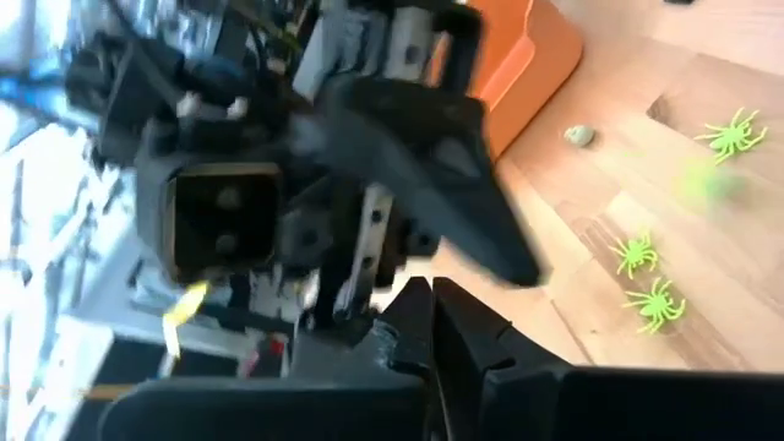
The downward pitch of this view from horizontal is 22°.
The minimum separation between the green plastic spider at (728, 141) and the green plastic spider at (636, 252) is 5.3 cm.
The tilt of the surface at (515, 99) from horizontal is 90°.
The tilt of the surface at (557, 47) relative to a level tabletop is 90°.
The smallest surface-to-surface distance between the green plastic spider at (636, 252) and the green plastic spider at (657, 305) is 0.9 cm.
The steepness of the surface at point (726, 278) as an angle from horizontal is 0°.
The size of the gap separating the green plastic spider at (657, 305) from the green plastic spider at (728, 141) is 7.3 cm.
